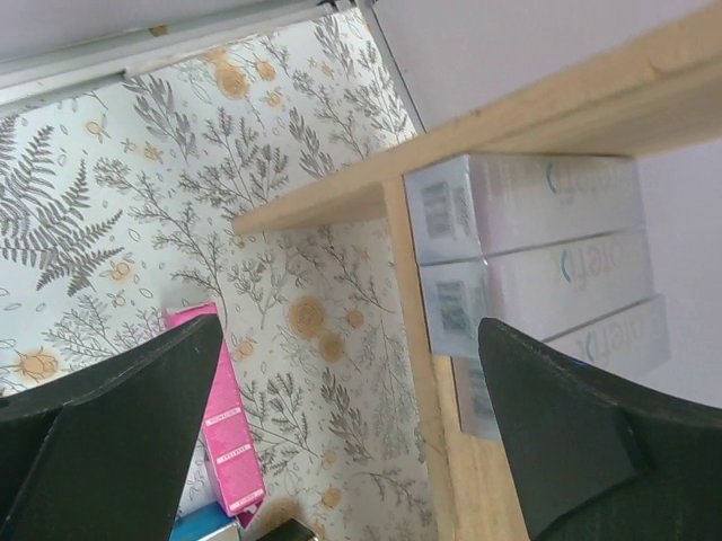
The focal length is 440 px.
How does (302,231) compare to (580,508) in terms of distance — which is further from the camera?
(302,231)

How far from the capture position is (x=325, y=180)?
0.843 feet

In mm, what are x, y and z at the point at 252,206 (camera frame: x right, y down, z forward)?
(-89, -60, 393)

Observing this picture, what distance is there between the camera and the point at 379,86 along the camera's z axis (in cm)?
49.0

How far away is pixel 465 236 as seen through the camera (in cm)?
18.3

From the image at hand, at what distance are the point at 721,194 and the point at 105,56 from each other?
0.54 m

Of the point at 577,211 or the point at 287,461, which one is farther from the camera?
the point at 287,461

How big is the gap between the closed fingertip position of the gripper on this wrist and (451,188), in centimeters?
7.8

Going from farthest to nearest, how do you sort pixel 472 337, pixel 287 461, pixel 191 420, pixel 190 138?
pixel 287 461
pixel 190 138
pixel 472 337
pixel 191 420

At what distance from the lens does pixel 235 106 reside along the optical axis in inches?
15.37

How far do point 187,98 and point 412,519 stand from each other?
47.2 centimetres

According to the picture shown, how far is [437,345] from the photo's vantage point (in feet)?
0.67

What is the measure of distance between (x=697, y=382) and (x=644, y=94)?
0.49 meters

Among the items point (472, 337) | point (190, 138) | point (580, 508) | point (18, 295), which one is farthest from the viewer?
point (190, 138)

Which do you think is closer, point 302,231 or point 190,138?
point 190,138

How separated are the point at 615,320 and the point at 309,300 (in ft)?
0.84

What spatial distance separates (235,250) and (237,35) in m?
0.20

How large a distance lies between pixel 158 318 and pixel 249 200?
0.416ft

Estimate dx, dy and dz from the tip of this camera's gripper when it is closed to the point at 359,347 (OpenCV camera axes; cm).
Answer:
(0.9, 5.6, 30.1)

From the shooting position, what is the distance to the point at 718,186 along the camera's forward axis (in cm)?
38.6

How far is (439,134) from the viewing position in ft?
0.61

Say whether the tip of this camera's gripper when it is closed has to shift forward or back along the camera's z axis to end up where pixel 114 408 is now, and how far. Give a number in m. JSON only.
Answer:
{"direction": "back", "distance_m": 0.063}

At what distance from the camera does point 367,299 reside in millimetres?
460

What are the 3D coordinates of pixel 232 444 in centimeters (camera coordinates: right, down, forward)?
(-8.9, 12.8, 33.1)

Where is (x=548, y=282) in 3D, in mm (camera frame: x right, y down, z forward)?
(92, 4, 205)

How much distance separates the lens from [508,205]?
7.51 inches

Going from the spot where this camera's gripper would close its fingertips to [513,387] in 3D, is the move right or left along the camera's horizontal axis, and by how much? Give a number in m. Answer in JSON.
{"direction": "right", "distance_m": 0.045}
